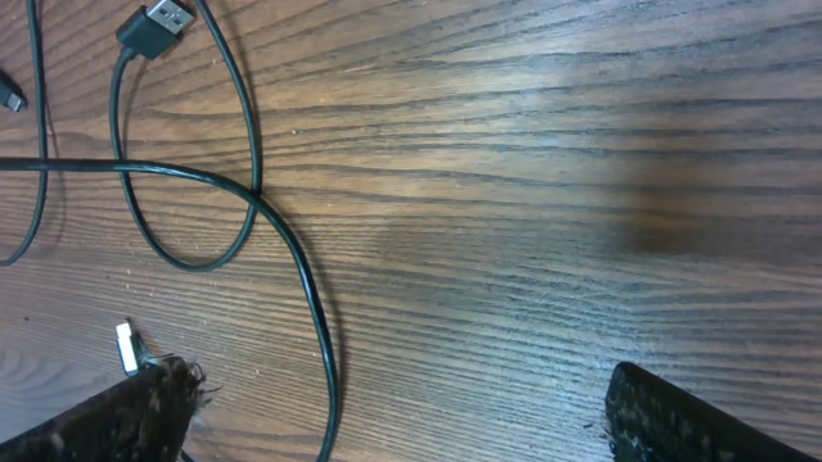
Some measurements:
Q: How far apart sideways are the gripper tips and the USB plug at (154, 28), and in what direction (centimeters)?
A: 10.3 centimeters left
Q: In image space from the wrist cam, does the gripper go up or down toward the USB plug at (154, 28)?
A: up
